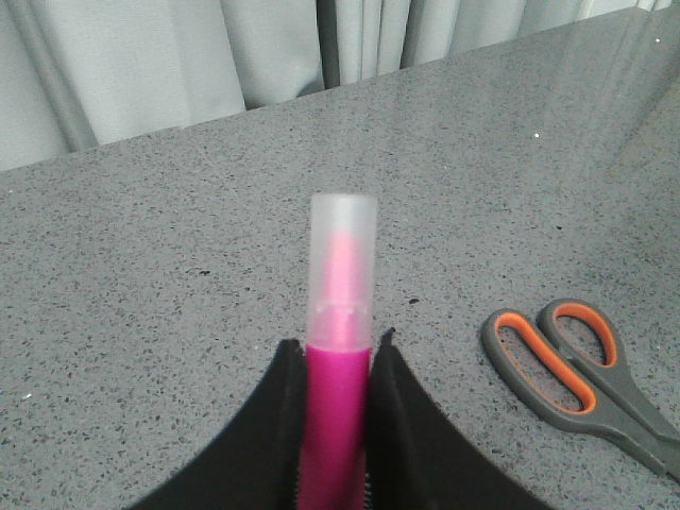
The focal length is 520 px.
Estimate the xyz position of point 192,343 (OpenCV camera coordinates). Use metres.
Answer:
(-0.080, 0.060, 0.285)

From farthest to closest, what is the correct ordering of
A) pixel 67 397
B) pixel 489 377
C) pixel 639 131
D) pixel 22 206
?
1. pixel 639 131
2. pixel 22 206
3. pixel 489 377
4. pixel 67 397

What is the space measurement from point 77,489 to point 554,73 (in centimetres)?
56.5

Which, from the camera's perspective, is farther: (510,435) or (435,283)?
(435,283)

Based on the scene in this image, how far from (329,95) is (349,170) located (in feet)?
0.402

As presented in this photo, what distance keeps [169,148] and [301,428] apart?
0.364m

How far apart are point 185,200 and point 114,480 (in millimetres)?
194

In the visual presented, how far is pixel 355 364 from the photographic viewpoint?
10.4 cm

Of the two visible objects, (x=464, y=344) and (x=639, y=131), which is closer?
(x=464, y=344)

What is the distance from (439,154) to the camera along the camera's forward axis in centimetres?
44.1

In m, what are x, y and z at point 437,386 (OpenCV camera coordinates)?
(0.051, 0.080, 0.277)

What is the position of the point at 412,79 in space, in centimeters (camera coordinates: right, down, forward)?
(7.4, -16.0, 54.3)

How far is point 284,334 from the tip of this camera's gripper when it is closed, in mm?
182

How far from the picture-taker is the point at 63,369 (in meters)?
0.268

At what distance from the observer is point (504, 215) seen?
0.387 m

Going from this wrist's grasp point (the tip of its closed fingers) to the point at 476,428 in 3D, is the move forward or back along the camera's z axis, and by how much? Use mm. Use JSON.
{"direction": "forward", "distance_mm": 145}

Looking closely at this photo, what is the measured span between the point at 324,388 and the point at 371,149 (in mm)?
355

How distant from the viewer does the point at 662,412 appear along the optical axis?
0.274 m

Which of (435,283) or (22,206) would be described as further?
(22,206)

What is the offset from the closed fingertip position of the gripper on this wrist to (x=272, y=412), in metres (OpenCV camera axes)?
(-0.010, -0.005, -0.034)

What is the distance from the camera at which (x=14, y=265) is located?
12.48 inches

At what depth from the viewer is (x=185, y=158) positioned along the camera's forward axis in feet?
1.342

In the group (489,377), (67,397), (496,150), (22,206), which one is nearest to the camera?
(67,397)

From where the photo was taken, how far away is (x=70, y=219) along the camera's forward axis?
1.148 ft

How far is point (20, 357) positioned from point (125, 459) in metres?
0.085

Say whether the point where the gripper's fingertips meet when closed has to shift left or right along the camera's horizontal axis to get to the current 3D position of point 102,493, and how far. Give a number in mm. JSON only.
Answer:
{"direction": "left", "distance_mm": 102}

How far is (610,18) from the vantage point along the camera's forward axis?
2.343ft
